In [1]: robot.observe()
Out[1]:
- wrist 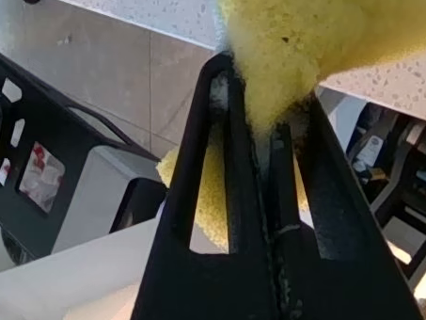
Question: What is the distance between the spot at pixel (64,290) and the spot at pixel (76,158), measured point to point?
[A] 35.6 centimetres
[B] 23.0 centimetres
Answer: B

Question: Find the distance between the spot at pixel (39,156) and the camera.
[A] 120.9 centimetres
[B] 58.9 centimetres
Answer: B

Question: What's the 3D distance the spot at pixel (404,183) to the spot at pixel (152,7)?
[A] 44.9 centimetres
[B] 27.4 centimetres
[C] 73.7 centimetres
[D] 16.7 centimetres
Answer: C

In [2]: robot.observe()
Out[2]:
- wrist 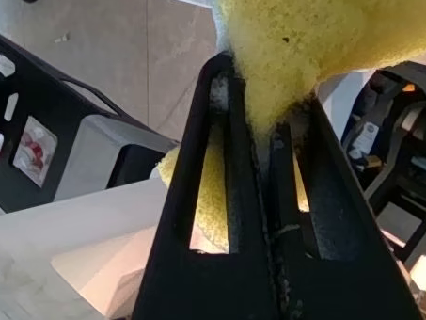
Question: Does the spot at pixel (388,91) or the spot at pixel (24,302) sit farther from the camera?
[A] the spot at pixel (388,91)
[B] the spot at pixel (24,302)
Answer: A

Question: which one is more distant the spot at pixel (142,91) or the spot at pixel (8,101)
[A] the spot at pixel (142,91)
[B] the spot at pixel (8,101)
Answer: A

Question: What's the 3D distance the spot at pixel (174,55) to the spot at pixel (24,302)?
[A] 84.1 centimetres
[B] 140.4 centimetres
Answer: B

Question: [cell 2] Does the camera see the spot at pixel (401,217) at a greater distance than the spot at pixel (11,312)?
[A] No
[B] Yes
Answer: B

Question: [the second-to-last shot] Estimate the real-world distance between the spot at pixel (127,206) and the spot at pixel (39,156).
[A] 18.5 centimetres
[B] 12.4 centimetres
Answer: B

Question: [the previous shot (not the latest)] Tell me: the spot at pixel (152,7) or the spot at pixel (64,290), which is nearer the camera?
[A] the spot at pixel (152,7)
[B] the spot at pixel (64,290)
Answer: B

